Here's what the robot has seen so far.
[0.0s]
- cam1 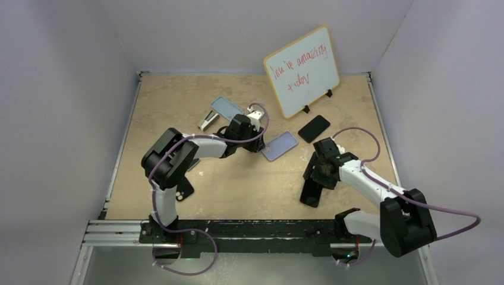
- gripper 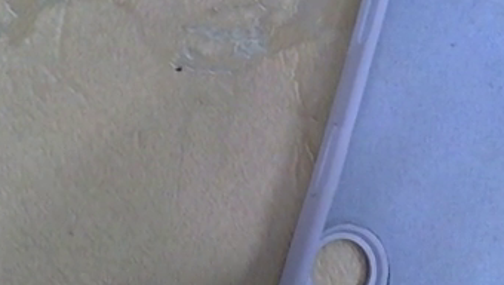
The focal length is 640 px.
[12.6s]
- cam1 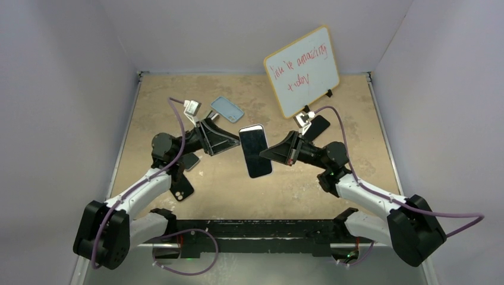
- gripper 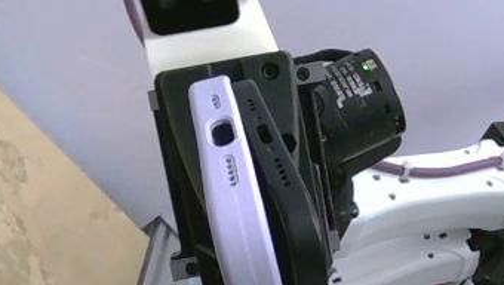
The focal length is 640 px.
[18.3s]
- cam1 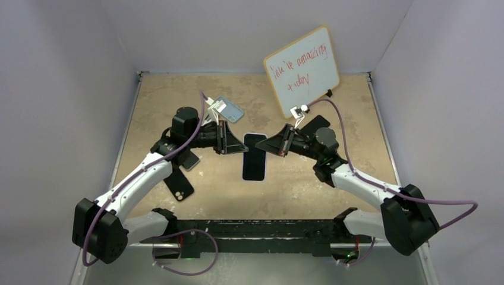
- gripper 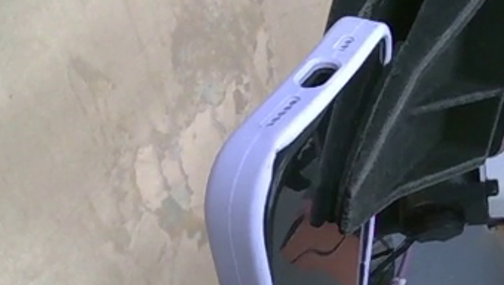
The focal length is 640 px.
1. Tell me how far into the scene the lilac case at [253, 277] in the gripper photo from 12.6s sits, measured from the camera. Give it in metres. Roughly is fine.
About 0.16 meters
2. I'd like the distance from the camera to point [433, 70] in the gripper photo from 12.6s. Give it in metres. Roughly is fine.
About 0.77 meters
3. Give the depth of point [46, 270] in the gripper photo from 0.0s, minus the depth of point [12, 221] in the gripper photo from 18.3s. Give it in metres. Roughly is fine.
-0.21 meters
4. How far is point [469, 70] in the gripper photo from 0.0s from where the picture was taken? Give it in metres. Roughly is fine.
About 0.18 meters
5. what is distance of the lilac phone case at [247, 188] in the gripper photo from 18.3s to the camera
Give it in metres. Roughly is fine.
About 0.11 meters
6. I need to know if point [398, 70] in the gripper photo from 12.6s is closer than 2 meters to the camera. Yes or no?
Yes
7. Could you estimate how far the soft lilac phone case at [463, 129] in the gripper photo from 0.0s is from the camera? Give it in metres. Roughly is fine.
About 0.17 meters
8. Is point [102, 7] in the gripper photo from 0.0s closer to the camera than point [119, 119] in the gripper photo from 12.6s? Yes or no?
Yes
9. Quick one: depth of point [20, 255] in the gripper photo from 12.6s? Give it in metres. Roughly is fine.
About 0.58 meters
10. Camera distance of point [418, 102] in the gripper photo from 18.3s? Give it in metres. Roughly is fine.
About 0.17 meters
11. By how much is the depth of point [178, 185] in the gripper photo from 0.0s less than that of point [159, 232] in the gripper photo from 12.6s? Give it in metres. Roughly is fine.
0.68 meters
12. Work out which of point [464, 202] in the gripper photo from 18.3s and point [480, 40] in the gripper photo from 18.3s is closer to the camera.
Point [480, 40] in the gripper photo from 18.3s
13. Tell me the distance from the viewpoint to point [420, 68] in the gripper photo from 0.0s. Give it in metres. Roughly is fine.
About 0.17 meters
